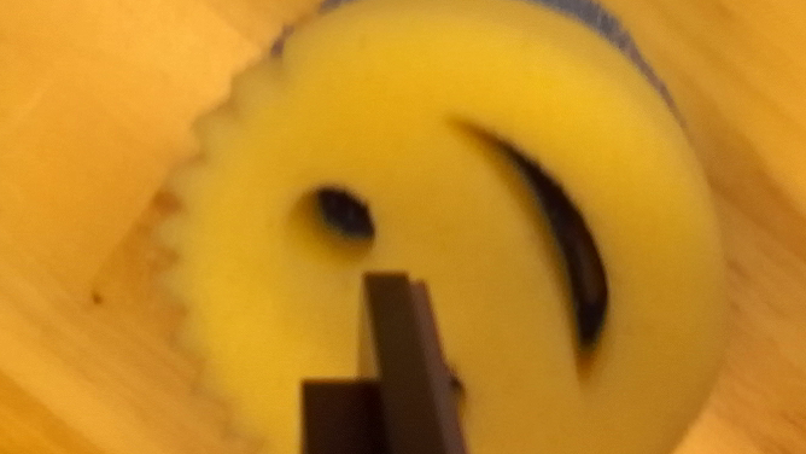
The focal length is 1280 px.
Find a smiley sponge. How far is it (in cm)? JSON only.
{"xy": [443, 144], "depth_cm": 21.0}
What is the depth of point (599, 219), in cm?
20.7
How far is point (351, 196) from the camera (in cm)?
22.8
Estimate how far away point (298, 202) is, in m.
0.23
